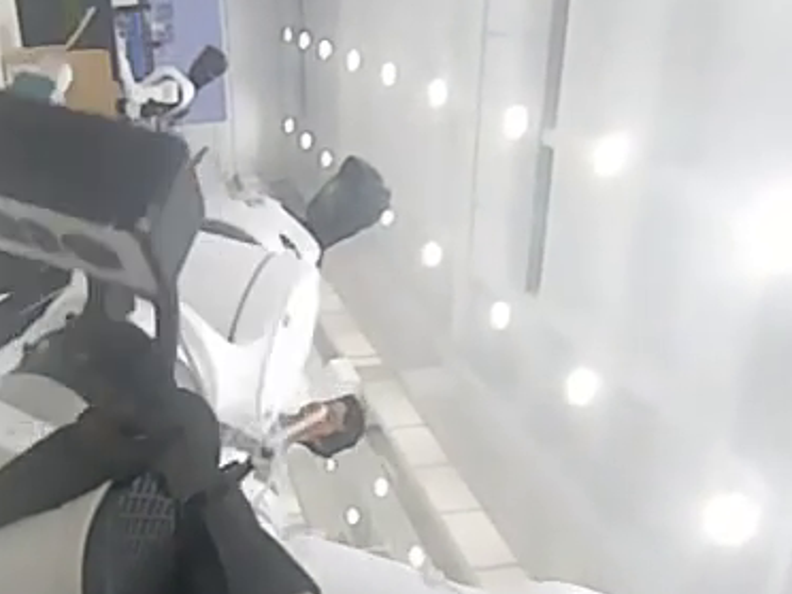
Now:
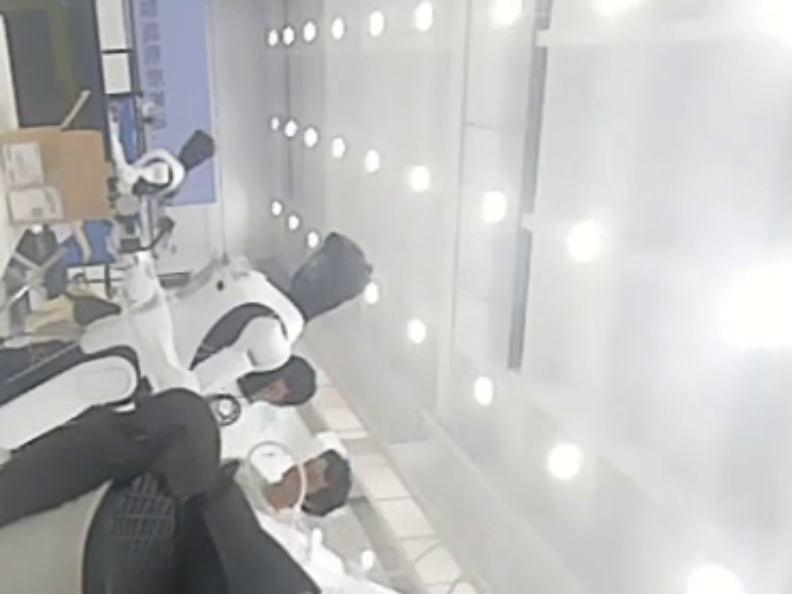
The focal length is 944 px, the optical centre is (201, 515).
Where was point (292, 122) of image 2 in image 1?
[306, 33]
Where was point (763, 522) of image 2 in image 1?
[782, 451]
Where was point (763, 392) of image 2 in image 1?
[787, 317]
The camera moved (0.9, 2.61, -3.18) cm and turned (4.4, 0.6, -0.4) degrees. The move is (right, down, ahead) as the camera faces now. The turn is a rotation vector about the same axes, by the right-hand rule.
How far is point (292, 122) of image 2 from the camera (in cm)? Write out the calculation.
In image 1: (306, 33)
Lens distortion: small
Without the rotation = (306, 33) rotated by (-4.4, -0.6, 0.4) degrees = (296, 122)
Shift in x = 296 - 292 = 4 px, too small to triangulate
Estimated depth ≈ 669.9 cm
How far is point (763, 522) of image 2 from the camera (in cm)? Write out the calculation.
In image 1: (782, 451)
Lens distortion: small
Without the rotation = (782, 451) rotated by (-4.4, -0.6, 0.4) degrees = (767, 528)
Shift in y = 528 - 522 = 6 px, too small to triangulate
Estimated depth ≈ 485.7 cm
